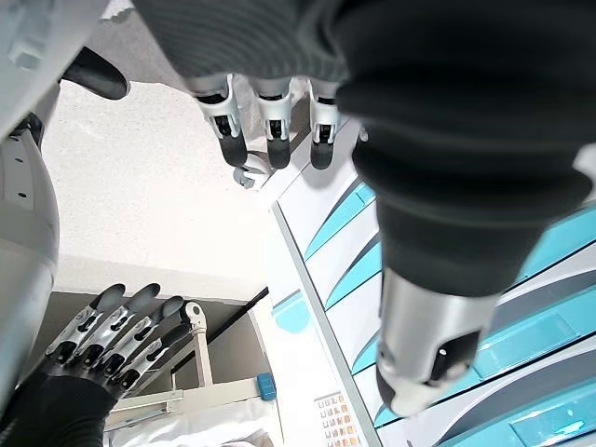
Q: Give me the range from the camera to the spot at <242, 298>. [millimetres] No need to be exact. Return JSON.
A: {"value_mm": 1454}
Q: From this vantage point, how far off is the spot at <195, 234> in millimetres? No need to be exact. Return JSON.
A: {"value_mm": 1028}
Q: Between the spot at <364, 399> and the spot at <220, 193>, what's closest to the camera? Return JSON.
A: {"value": "spot at <364, 399>"}
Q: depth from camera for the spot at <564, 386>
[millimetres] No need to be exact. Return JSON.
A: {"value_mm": 289}
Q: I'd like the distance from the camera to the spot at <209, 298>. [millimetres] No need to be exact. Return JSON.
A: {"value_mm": 1350}
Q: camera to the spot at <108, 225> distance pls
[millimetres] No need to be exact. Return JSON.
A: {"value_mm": 889}
